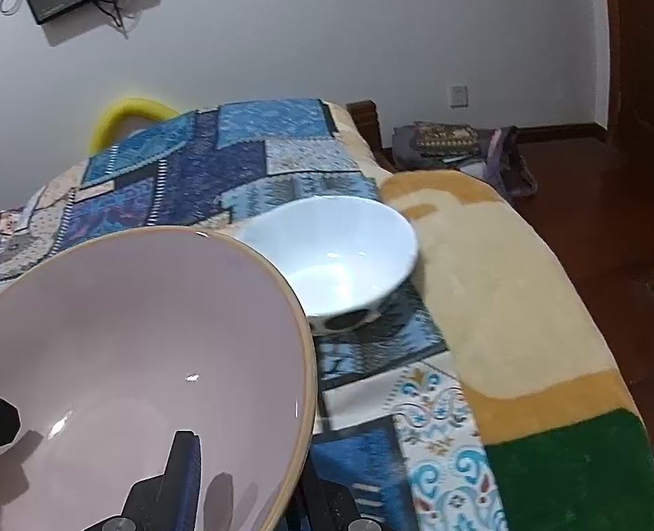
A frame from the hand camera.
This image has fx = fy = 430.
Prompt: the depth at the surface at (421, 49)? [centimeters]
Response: 152.2

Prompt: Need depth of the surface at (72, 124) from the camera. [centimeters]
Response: 134.1

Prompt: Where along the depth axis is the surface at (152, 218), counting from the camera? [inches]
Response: 25.1

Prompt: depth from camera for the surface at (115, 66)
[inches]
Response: 50.4

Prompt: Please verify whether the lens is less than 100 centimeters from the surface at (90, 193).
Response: yep

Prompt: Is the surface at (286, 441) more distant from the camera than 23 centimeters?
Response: nope

